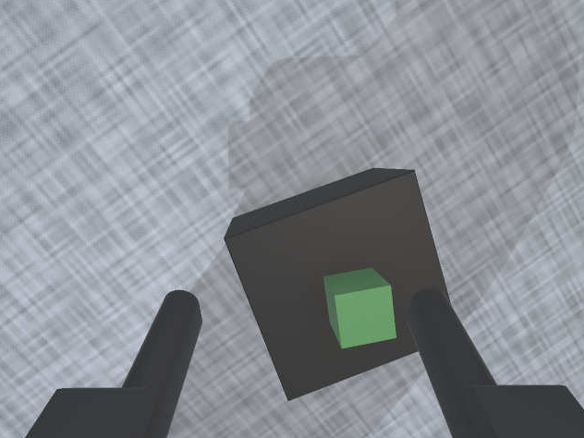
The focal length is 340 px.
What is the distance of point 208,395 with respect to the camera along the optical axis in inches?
10.47

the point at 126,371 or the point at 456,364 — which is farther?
the point at 126,371

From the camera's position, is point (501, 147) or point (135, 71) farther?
point (501, 147)

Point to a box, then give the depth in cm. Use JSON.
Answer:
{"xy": [329, 245], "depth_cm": 18.4}

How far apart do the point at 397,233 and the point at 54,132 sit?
0.745ft

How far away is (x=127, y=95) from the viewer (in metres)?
0.225

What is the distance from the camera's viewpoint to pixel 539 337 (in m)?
0.288

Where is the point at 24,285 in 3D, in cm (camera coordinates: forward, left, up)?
(23.8, 18.7, -4.7)

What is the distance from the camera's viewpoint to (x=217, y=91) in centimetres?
23.0

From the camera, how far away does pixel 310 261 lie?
0.185 meters

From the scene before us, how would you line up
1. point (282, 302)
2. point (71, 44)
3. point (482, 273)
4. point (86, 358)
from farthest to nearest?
point (482, 273)
point (86, 358)
point (71, 44)
point (282, 302)

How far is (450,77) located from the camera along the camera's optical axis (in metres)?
0.245

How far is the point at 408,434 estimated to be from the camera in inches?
11.44

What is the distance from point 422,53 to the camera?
0.787 feet

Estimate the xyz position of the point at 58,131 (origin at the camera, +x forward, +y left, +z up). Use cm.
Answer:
(22.5, 15.4, 5.8)

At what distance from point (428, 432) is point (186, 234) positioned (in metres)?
0.262

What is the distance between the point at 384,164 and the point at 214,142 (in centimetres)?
12.3

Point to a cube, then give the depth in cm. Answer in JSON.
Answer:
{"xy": [359, 307], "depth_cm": 16.2}

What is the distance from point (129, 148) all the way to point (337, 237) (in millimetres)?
154
